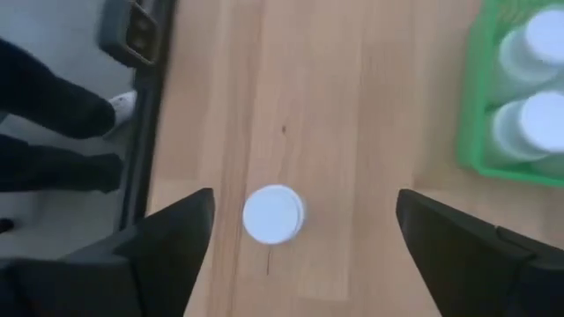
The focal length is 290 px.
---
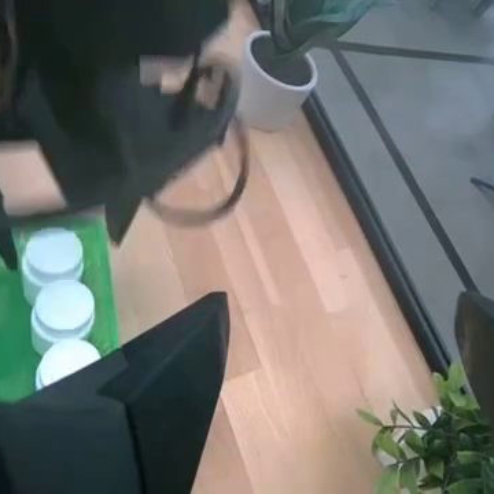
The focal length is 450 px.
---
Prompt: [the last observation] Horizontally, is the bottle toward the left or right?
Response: left

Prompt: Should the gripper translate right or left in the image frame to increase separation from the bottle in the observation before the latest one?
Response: left

